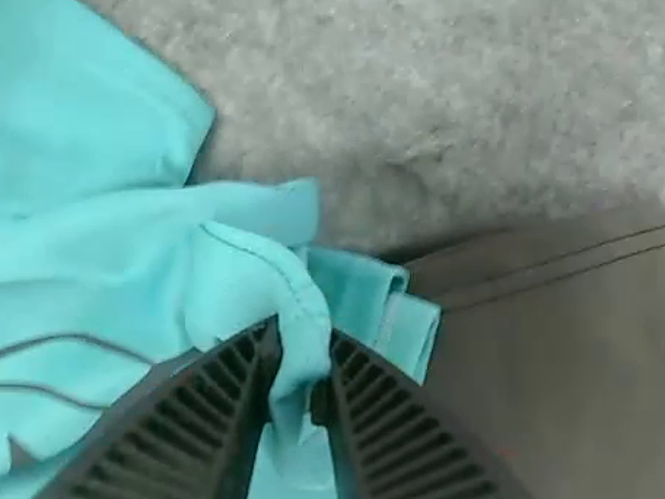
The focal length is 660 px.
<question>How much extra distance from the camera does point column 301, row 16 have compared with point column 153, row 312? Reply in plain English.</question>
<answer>About 0.040 m further away.</answer>
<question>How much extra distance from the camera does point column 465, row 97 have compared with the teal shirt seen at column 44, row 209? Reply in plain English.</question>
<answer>About 0.047 m further away.</answer>
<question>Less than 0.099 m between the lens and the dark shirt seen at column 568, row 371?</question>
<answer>Nope.</answer>
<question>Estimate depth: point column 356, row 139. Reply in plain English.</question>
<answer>Estimated at 0.247 m.</answer>
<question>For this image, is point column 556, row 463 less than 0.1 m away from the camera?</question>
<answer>Nope.</answer>
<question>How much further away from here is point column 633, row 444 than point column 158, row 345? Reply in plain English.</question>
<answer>Approximately 0.035 m.</answer>
